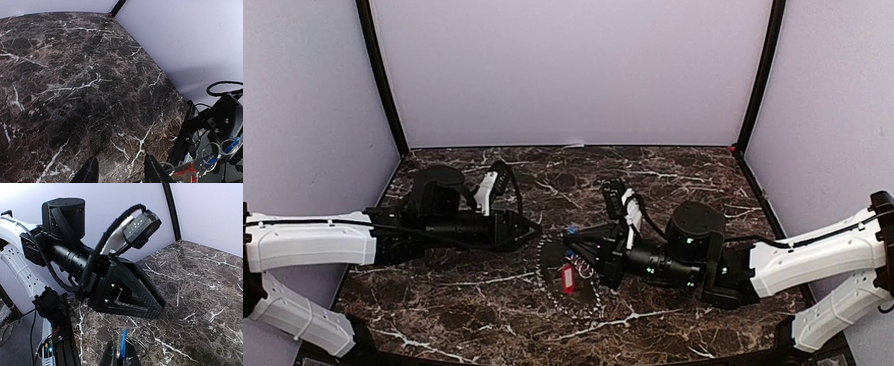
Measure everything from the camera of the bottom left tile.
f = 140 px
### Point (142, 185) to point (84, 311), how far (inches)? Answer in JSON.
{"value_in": 26.3}

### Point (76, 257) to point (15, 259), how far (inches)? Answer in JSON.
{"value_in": 12.0}

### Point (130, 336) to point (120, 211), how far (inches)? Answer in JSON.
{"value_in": 21.9}

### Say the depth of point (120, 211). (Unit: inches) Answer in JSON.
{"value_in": 26.0}

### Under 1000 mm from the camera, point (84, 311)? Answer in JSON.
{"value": true}

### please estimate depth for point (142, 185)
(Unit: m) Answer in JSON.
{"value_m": 0.659}

